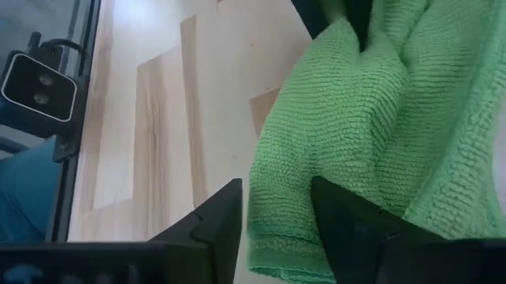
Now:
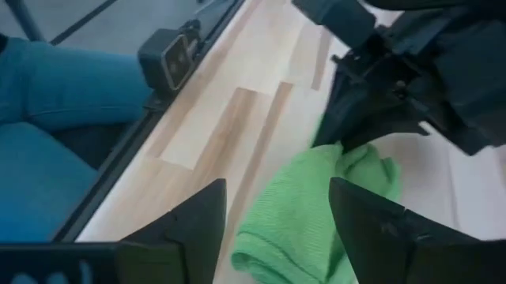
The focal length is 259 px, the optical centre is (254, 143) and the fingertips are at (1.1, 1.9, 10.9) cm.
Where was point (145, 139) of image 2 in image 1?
[71, 197]
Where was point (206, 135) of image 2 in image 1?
[130, 143]
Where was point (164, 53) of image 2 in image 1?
[2, 89]
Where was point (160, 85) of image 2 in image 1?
[50, 127]
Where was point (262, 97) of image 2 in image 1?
[168, 55]
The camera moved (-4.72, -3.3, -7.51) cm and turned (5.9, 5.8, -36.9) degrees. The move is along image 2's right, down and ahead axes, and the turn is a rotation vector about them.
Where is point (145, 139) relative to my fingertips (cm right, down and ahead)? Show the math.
Same point in image 1: (71, 197)
Lens distortion: small
With the camera's turn undone = (71, 197) rotated by (-5.9, -5.8, 36.9) degrees = (25, 88)
Shift in x = 25 - 145 = -120 px
Pixels from centre = 25 - 254 = -229 px
Depth = (focal length * move right - pixels from centre * move ahead) / shift = (259 * (-4.72) - (-229) * (-7.51)) / (-120) = (-1222.48 - 1719.79) / (-120) = -2942.27 / (-120) = 24.5 cm
Right of the camera ~ -10.5 cm
Down from the camera ~ -0.4 cm
Offset = (right, down, depth) - fingertips = (-10.5, -0.4, 24.5) - (1.1, 1.9, 10.9) = (-11.6, -2.3, 13.6) cm
Would the fingertips close on that exact spot? no
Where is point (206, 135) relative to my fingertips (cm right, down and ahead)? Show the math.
Same point in image 1: (130, 143)
Lens distortion: small
With the camera's turn undone = (130, 143) rotated by (-5.9, -5.8, 36.9) degrees = (117, 82)
Shift in x = 117 - 206 = -89 px
Pixels from centre = 117 - 254 = -137 px
Depth = (focal length * move right - pixels from centre * move ahead) / shift = (259 * (-4.72) - (-137) * (-7.51)) / (-89) = (-1222.48 - 1028.87) / (-89) = -2251.35 / (-89) = 25.3 cm
Right of the camera = (x - centre x) * depth / focal length = (206 - 254) * 25.3 / 259 = -4.7 cm
Down from the camera = (y - centre y) * depth / focal length = (135 - 143) * 25.3 / 259 = -0.8 cm
Offset = (right, down, depth) - fingertips = (-4.7, -0.8, 25.3) - (1.1, 1.9, 10.9) = (-5.8, -2.7, 14.4) cm
Would the fingertips close on that exact spot? no
